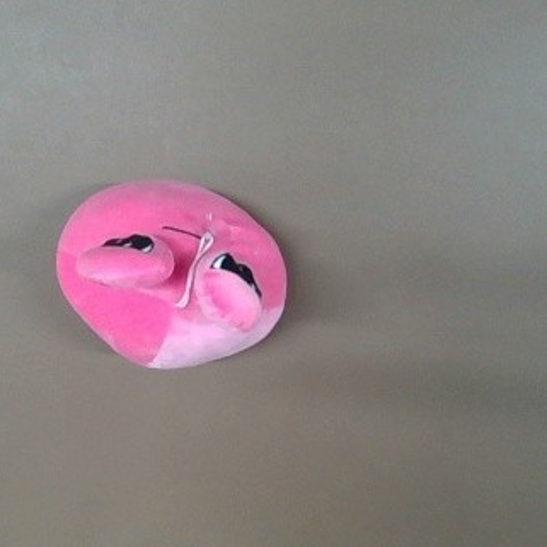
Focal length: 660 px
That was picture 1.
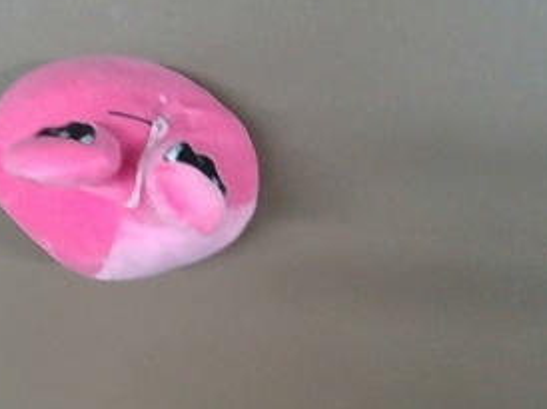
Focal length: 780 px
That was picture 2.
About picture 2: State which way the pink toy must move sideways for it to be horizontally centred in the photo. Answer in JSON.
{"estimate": "right"}
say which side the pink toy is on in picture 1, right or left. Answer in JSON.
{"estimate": "left"}
